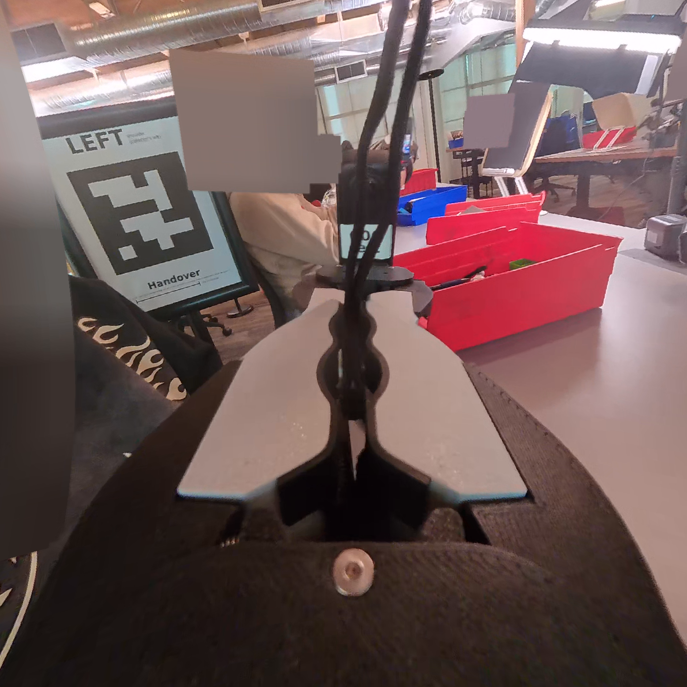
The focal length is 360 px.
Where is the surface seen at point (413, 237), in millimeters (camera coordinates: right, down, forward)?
(254, -387, 1265)

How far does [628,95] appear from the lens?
212.0cm

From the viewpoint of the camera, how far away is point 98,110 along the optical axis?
0.487 m

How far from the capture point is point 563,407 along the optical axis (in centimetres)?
36.3

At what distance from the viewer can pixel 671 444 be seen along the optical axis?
30.0 centimetres

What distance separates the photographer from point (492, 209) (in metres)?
1.029

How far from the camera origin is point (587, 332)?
0.471 meters

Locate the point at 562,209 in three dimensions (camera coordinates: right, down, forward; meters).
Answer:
(2.624, -1.622, 4.113)

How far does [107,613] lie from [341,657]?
0.033 meters

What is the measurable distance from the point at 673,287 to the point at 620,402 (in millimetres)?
318

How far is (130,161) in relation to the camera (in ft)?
1.696

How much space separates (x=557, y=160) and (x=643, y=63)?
7.913 ft

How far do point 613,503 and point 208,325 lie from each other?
2974mm

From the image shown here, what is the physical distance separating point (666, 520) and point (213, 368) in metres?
0.419

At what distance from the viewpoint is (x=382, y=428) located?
3.04 inches

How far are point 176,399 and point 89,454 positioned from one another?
0.108 m

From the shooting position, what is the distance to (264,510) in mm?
63

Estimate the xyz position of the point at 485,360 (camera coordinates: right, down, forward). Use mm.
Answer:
(186, 21, 464)
